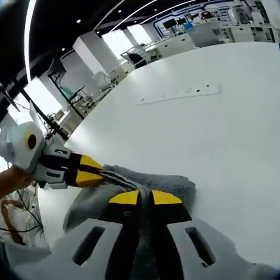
[request] Tell me the distance from the viewpoint to the flush strip at pixel (177, 93). I need it in mm.
[reply] about 327 millimetres
[request] The towel at pixel (141, 181) is how far from the camera in mm?
[reply] about 196 millimetres
[request] distance camera the spot at pixel (154, 199)
I need it in mm.
[reply] about 88 millimetres
[request] Give me the range from the camera to the spot at pixel (227, 205). I need it in mm.
[reply] about 104 millimetres
